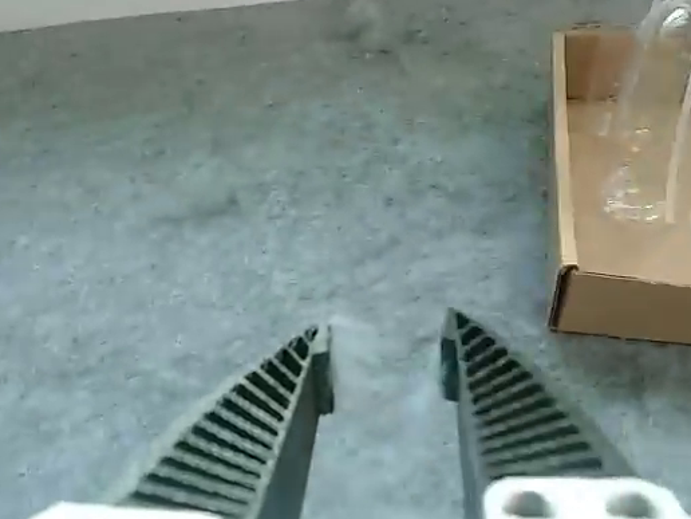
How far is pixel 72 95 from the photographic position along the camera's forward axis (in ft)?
1.284

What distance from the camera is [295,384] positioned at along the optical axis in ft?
0.368

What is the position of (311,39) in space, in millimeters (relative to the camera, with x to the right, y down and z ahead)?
(-22, -145, 395)

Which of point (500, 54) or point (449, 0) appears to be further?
point (449, 0)

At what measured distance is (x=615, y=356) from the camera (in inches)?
9.16

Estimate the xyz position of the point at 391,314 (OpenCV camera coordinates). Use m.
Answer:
(0.020, 0.023, 0.258)

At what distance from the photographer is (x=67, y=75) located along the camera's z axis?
407 mm

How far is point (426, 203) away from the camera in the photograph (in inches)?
11.57

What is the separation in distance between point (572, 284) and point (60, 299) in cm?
22.6

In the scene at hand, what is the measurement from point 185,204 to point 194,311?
2.72 inches

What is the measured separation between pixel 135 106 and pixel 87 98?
38 mm

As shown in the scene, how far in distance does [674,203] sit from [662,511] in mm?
230

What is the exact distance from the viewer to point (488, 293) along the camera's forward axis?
25.8 cm

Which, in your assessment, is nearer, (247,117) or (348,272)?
(348,272)

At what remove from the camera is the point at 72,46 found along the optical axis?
0.432 m

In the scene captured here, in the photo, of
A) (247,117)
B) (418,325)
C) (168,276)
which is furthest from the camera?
(247,117)

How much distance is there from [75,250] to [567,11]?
1.054 feet

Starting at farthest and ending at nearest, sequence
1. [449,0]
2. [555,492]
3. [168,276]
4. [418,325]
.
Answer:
[449,0] → [168,276] → [418,325] → [555,492]

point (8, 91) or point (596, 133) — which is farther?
point (8, 91)

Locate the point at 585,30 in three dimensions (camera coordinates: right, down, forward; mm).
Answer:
(121, -115, 299)

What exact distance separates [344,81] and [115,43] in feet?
0.581

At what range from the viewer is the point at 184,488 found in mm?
86

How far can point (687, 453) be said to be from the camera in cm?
20.8
